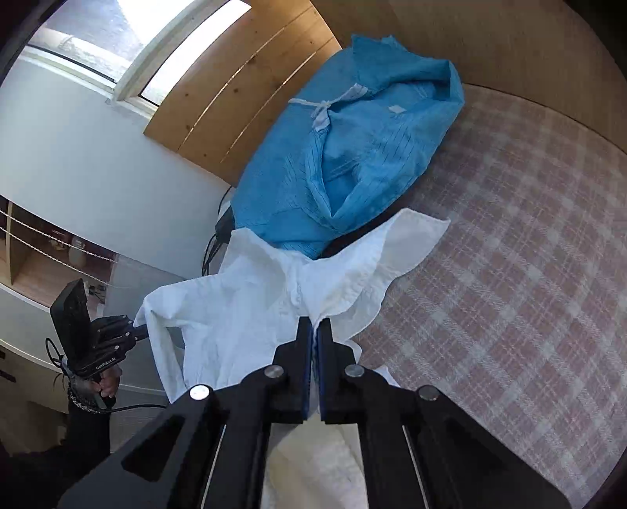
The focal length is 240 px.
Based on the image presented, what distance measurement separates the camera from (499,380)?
0.425 ft

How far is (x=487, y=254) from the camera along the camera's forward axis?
0.562ft

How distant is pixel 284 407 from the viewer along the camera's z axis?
0.212 feet

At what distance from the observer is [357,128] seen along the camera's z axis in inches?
8.20

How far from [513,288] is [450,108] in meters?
0.170

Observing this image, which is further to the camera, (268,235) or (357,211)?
(268,235)

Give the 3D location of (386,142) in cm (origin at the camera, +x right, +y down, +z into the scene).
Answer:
(6.1, -9.9, 17.7)

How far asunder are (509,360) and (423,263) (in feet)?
0.398

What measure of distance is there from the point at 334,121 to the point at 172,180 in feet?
1.278

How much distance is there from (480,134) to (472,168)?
0.056m

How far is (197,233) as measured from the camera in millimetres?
537

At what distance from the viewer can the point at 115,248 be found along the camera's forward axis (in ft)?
1.441

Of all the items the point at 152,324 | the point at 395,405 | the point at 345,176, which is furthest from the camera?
the point at 152,324

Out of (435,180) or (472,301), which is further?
(435,180)

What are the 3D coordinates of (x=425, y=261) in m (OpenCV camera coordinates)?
(0.105, 0.000, 0.210)

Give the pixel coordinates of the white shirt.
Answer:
[255, 298]

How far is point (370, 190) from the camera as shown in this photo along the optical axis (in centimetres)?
17.9

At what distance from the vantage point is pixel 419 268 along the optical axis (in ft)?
0.695
